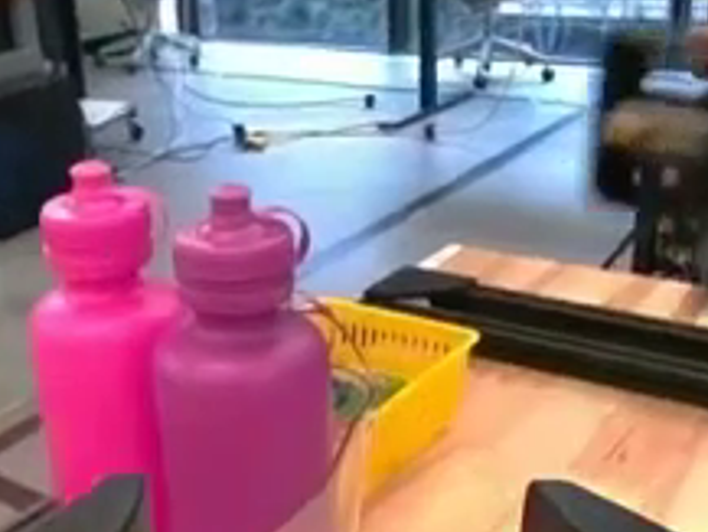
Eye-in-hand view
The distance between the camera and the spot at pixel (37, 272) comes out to 339 centimeters.
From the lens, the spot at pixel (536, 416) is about 64 centimeters away.
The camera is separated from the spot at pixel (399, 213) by 369 centimeters.
